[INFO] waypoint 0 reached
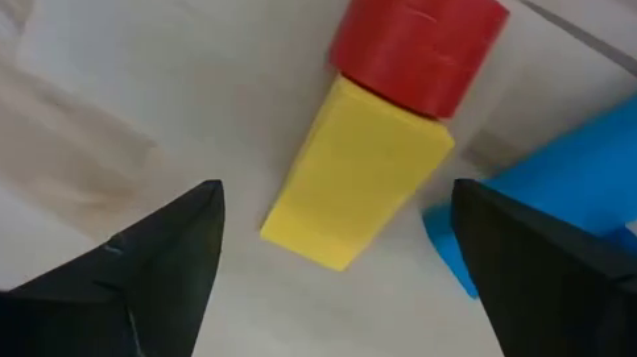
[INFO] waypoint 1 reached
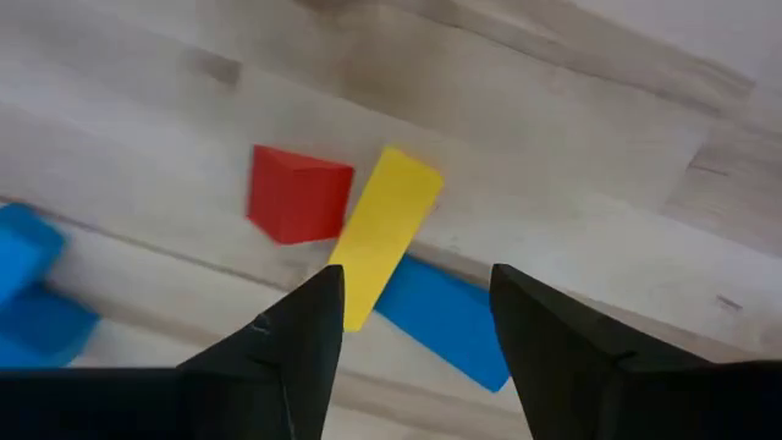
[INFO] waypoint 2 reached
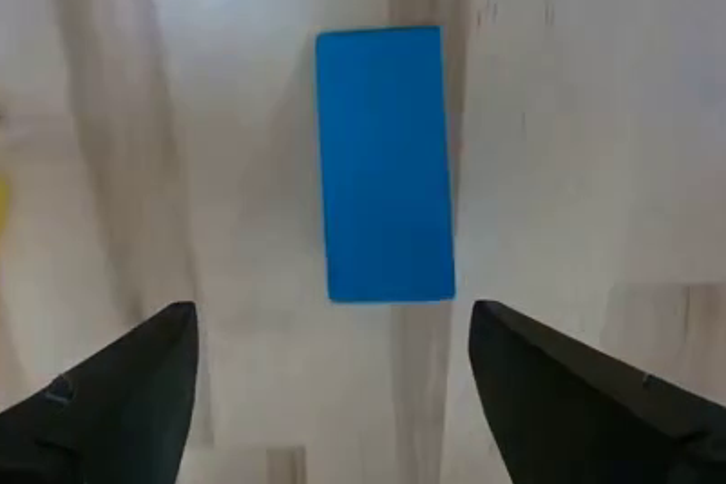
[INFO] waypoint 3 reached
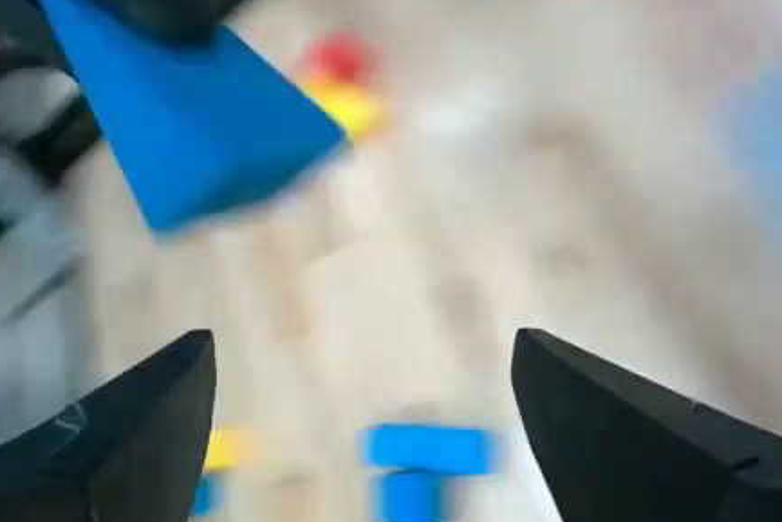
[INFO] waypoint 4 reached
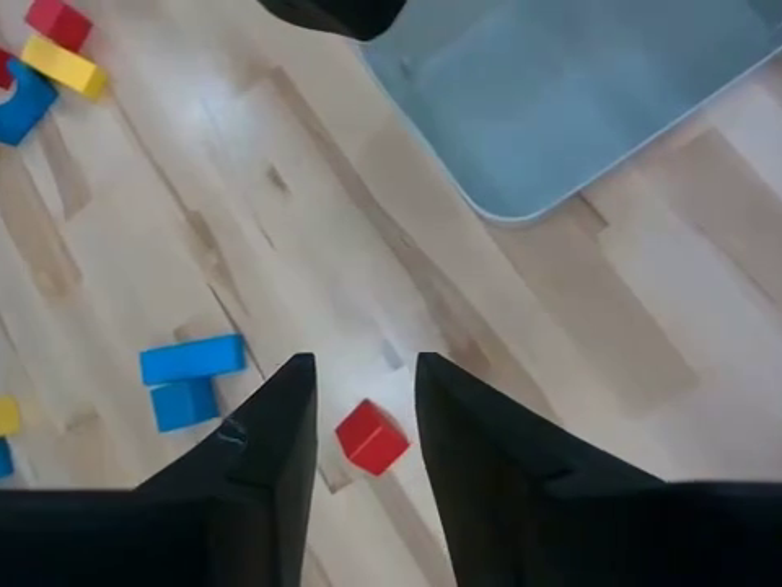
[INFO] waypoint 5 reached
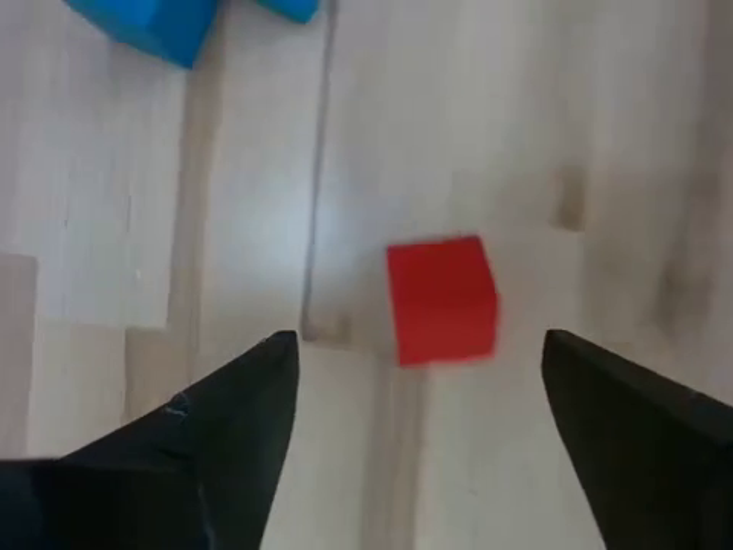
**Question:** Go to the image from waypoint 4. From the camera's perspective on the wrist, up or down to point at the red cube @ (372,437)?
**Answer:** Down

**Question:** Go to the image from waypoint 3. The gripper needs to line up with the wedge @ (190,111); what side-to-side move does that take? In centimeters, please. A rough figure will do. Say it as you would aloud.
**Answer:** Three centimetres to the left

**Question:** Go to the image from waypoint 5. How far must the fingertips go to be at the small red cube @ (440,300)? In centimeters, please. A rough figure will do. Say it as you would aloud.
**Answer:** Four centimetres

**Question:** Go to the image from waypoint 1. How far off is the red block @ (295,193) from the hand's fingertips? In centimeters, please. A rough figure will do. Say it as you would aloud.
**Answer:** Seven centimetres

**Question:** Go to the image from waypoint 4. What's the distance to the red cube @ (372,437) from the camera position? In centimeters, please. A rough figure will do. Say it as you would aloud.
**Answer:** Thirty-two centimetres

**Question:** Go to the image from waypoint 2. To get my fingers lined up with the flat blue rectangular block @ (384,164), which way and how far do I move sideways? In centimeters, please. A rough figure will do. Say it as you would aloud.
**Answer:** One centimetre to the right

